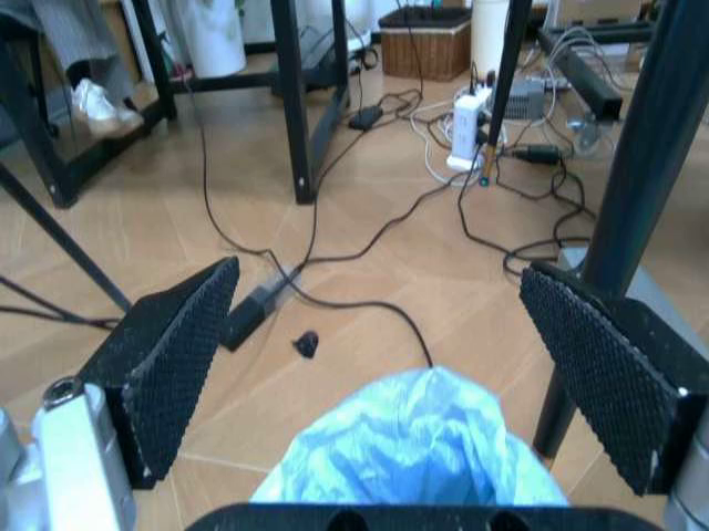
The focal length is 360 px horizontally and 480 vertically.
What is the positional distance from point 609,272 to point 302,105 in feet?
2.730

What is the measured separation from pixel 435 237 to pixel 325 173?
0.472 m

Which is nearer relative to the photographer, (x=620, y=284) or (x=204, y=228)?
(x=620, y=284)

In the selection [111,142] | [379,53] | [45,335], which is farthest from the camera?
[379,53]

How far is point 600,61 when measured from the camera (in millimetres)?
1714

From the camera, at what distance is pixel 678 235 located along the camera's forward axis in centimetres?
85.4

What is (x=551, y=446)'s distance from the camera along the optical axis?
0.437 m

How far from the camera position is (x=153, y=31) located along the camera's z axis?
1.630m

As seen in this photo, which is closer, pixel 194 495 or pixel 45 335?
pixel 194 495

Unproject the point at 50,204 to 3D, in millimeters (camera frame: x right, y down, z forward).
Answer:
(-1099, -176, 1278)

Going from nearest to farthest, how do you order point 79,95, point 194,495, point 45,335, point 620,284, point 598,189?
point 620,284 < point 194,495 < point 45,335 < point 598,189 < point 79,95

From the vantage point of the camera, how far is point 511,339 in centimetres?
69.4

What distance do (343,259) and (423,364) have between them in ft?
1.048

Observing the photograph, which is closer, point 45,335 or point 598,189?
point 45,335

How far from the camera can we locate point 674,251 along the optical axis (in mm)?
819

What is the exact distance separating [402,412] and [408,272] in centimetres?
56.5

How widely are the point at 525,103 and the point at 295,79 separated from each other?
36.84 inches

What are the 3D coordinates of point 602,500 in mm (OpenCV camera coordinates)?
(345, 243, 500)

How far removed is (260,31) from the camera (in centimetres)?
259.1

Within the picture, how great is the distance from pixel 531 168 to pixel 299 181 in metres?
0.726

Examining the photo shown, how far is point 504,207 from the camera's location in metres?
1.002

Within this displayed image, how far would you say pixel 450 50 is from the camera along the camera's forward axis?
173.9 cm

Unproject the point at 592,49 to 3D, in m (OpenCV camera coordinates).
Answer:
(1.139, -0.793, 1.716)
